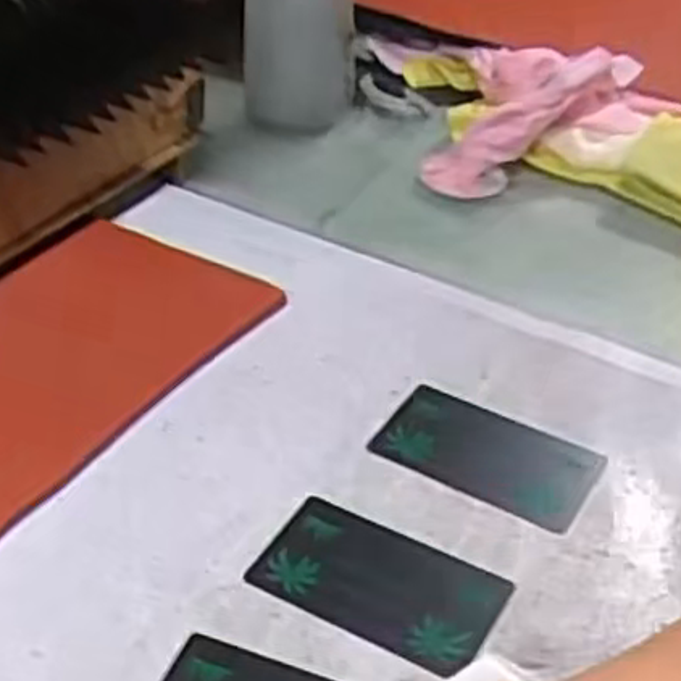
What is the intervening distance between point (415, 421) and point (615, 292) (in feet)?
0.478

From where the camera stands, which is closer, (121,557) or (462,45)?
(121,557)

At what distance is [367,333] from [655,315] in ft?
0.458

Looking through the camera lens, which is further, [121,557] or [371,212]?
[371,212]

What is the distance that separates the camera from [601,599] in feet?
1.249

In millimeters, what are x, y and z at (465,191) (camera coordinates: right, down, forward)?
(71, -84, 614)

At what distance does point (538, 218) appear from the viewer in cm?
59.3

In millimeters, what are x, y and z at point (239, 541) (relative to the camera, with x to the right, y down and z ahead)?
(-38, 75, 397)

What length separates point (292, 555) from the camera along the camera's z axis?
15.44 inches

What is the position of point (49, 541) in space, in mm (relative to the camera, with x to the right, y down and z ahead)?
(-107, 74, 392)

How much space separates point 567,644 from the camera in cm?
36.3

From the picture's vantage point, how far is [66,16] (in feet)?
3.135

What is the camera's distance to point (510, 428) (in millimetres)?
452

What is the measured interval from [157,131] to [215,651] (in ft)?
1.090

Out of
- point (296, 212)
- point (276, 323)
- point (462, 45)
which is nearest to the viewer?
point (276, 323)

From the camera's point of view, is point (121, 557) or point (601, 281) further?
point (601, 281)

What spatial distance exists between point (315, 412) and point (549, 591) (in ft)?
0.416

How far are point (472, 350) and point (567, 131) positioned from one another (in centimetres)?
19.2

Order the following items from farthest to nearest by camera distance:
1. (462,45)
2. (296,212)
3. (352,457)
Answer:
(462,45) > (296,212) > (352,457)

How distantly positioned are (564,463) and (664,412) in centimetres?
5.6

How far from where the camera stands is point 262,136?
666 mm

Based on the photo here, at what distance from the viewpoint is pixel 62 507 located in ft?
1.337

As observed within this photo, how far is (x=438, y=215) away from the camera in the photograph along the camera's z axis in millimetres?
594
